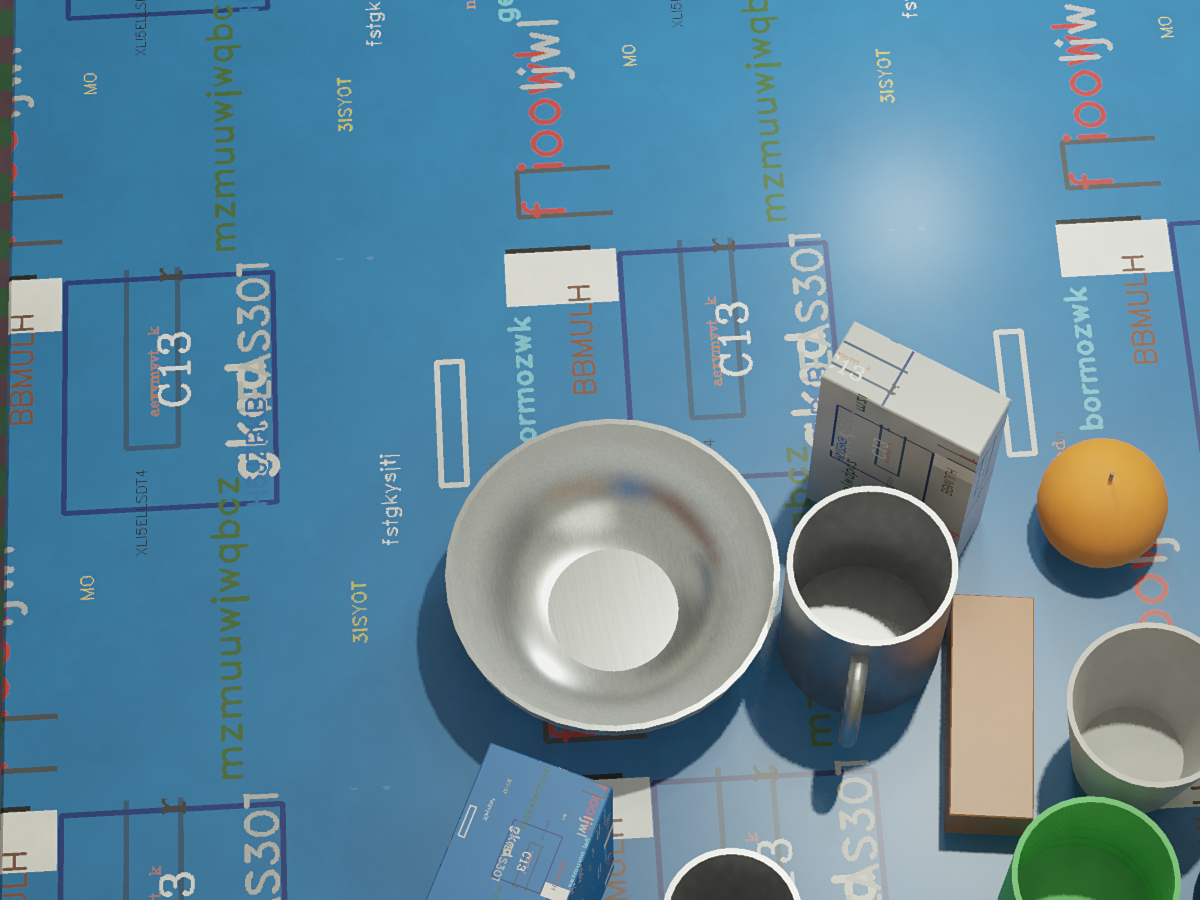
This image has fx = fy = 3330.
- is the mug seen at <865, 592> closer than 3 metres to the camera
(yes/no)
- Yes.
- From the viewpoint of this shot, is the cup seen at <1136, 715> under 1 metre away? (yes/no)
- No.
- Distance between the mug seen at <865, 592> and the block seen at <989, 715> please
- Around 0.11 metres.
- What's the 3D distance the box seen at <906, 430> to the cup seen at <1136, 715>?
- 0.23 metres or so.
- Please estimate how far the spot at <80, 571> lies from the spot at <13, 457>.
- 0.08 metres or so.
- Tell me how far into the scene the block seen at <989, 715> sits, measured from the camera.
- About 1.82 metres.
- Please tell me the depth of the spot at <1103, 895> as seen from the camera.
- The spot at <1103, 895> sits about 1.81 metres away.
